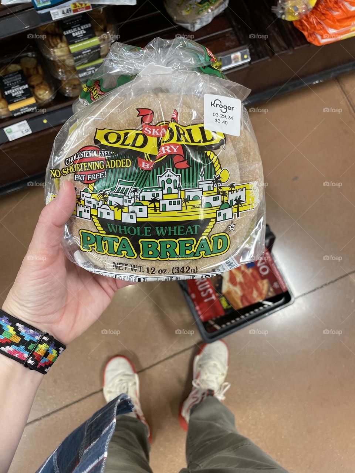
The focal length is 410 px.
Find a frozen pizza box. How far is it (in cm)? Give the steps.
Position in the image: (236, 297)
Opposite edges: (192, 314), (283, 279)
Size in pixels = √((283 − 192)² + (314 − 279)²) = 97 px
Actual size ≈ 26.3 cm
Depth = focal length × actual size / size in pixels = 410 × 26.3 / 97 = 111.2 cm
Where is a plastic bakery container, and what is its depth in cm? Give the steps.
Position in the image: (77, 38)
Opposite edges: (41, 51), (115, 26)
Size in pixels = √((115 − 41)² + (51 − 26)²) = 78 px
Actual size ≈ 16.4 cm
Depth = focal length × actual size / size in pixels = 410 × 16.4 / 78 = 86.2 cm
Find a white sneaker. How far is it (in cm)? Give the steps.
Position in the image: (206, 378)
Opposite edges: (183, 429), (222, 341)
Size in pixels = √((222 − 183)² + (429 − 341)²) = 96 px
Actual size ≈ 25.6 cm
Depth = focal length × actual size / size in pixels = 410 × 25.6 / 96 = 109.3 cm
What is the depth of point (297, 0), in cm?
92.6
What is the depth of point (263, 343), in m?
1.14
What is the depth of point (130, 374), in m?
1.07
